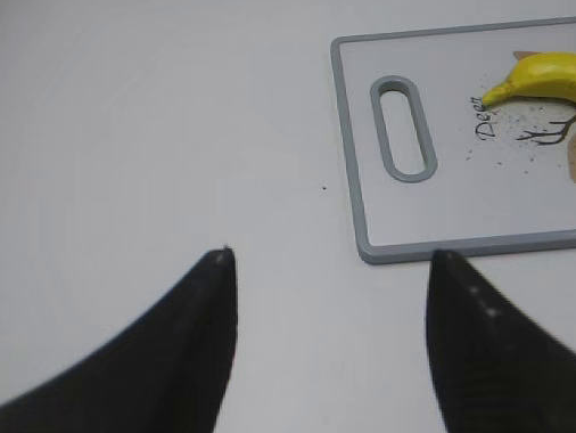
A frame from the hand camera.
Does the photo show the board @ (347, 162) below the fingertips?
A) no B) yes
A)

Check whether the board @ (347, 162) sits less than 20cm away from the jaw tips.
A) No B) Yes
A)

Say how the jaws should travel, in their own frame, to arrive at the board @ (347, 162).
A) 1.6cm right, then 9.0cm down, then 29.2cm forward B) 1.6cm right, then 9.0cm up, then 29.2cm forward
A)

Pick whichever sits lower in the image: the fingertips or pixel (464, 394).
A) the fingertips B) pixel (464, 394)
B)

